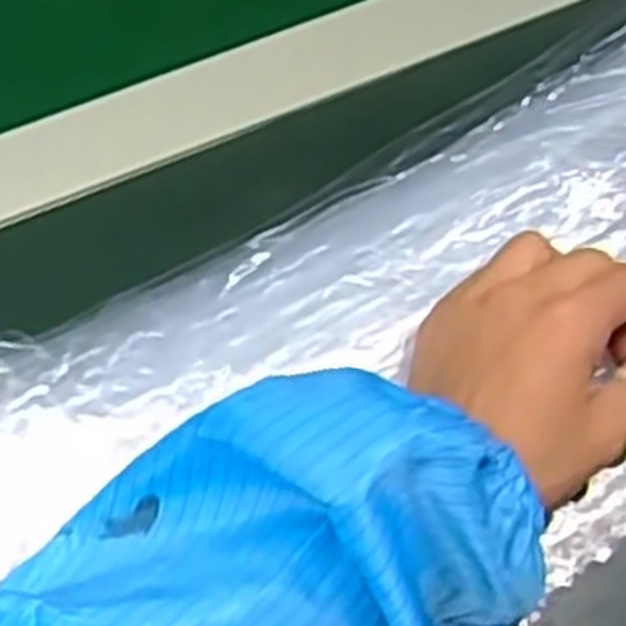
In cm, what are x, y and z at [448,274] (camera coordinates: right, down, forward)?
(5.0, -1.5, 41.5)

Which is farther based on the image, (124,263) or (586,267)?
(124,263)

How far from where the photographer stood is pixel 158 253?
449mm

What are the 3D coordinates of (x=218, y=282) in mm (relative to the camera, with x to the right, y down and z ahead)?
(-35, -11, 412)

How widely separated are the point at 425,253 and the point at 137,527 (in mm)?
148

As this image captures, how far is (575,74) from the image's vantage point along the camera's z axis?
17.68 inches

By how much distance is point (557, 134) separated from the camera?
441 millimetres

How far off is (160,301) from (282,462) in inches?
4.62

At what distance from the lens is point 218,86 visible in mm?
458

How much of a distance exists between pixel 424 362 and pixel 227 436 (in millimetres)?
80

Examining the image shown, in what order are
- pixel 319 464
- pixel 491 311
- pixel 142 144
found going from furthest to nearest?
pixel 142 144
pixel 491 311
pixel 319 464

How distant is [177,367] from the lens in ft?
1.29

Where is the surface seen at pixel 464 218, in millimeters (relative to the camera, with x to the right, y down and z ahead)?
(58, -36, 426)

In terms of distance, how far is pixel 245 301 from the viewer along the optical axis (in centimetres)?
40.8

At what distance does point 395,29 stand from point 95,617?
27.9cm

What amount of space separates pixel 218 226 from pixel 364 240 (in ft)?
0.21

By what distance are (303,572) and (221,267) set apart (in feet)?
0.44

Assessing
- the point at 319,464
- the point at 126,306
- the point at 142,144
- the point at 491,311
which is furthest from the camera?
the point at 142,144

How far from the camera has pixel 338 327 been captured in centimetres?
40.6

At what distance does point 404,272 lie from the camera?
415 mm

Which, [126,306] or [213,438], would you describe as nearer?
[213,438]

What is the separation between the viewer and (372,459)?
0.30m

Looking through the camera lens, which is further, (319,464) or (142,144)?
(142,144)
